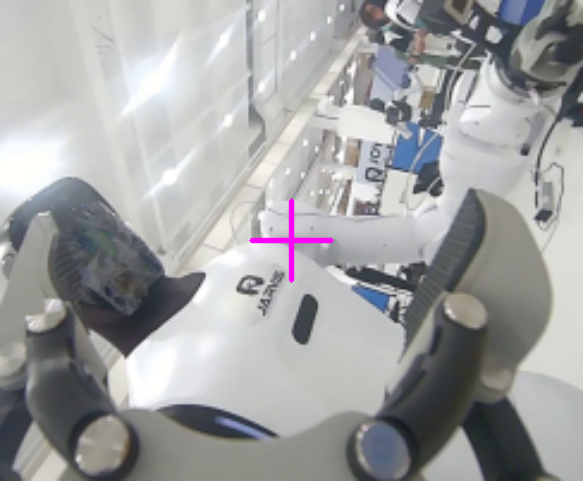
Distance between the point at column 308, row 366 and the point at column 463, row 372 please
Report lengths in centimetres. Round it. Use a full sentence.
Measured in 3D, the distance from the point at column 308, row 366 to the point at column 463, row 372 is 39 cm.
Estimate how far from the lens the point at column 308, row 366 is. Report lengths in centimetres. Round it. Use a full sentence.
The z-distance from the camera to the point at column 308, row 366 is 44 cm.
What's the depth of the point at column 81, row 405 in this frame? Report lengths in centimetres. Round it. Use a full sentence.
The point at column 81, row 405 is at a depth of 7 cm.
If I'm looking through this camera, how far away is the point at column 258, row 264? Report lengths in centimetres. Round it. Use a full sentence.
The camera is separated from the point at column 258, row 264 by 51 cm.
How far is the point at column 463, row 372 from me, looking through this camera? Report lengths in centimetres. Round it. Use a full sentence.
Judging by eye, the point at column 463, row 372 is 8 cm from the camera.
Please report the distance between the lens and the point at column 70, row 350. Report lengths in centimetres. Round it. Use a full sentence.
The estimated depth of the point at column 70, row 350 from the camera is 8 cm.
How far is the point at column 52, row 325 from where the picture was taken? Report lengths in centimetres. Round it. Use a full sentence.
The z-distance from the camera to the point at column 52, row 325 is 8 cm.
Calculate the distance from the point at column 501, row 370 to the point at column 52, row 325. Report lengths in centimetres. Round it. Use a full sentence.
In the real scene, the point at column 501, row 370 and the point at column 52, row 325 are separated by 9 cm, point to point.
